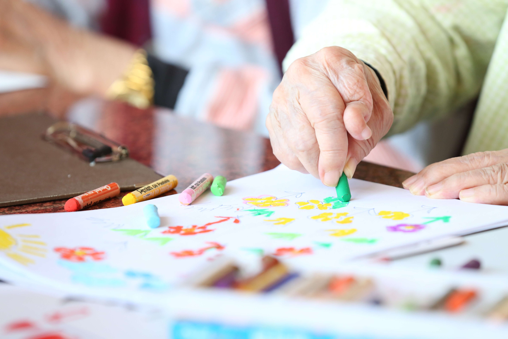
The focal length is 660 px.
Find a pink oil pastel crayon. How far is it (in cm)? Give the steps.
Pixel: (196, 189)
Opposite edges: (181, 202), (211, 175)
Size in the image = √((211 - 181)² + (202 - 175)²) = 40 px
Physical size ≈ 3.7 cm
Depth = focal length × physical size / size in the image = 660 × 3.7 / 40 = 61.0 cm
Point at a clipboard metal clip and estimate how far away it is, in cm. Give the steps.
Pixel: (85, 143)
Opposite edges: (46, 129), (126, 157)
Size in the image = √((126 - 46)² + (157 - 129)²) = 85 px
Physical size ≈ 9.3 cm
Depth = focal length × physical size / size in the image = 660 × 9.3 / 85 = 72.2 cm
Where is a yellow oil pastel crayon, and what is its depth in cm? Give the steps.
Pixel: (151, 190)
Opposite edges: (122, 202), (178, 179)
Size in the image = √((178 - 122)² + (202 - 179)²) = 61 px
Physical size ≈ 5.4 cm
Depth = focal length × physical size / size in the image = 660 × 5.4 / 61 = 58.4 cm
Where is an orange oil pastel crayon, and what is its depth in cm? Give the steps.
Pixel: (92, 197)
Opposite edges: (64, 208), (119, 186)
Size in the image = √((119 - 64)² + (208 - 186)²) = 59 px
Physical size ≈ 5.2 cm
Depth = focal length × physical size / size in the image = 660 × 5.2 / 59 = 58.2 cm
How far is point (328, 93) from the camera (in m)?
0.580
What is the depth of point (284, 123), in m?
0.609
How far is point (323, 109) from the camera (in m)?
0.576
